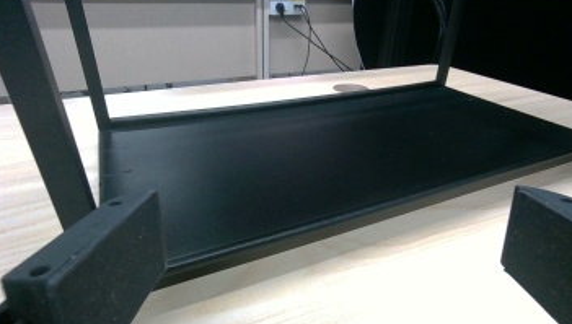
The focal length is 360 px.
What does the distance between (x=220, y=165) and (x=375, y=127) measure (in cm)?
17.9

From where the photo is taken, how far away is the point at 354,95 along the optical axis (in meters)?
0.477

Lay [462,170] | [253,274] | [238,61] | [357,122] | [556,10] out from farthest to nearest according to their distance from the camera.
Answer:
1. [238,61]
2. [556,10]
3. [357,122]
4. [462,170]
5. [253,274]

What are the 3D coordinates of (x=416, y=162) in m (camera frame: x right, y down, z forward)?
(0.116, 0.000, 0.310)

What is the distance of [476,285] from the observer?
0.634 ft

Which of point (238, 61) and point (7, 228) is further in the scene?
point (238, 61)

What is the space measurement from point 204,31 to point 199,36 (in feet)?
0.090

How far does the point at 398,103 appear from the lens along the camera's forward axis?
1.527 ft

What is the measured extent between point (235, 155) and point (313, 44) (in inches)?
56.66

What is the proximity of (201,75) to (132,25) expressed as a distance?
0.305 metres

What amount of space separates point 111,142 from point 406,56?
1311 mm

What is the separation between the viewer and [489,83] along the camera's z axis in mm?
623

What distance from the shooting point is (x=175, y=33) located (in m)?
1.398

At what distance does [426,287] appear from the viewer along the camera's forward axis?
19.3 cm

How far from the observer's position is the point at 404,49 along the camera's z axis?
1.378 m

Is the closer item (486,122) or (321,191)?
(321,191)

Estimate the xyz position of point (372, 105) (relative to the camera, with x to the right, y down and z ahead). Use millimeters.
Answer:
(113, -74, 458)

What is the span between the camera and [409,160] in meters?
0.312

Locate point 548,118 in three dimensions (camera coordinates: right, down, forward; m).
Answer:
(0.355, -0.060, 0.460)

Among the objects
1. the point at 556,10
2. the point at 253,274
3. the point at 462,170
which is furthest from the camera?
the point at 556,10

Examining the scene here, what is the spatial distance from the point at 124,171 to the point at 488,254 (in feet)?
0.876

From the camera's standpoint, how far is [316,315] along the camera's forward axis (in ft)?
0.575

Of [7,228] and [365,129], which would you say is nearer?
[7,228]
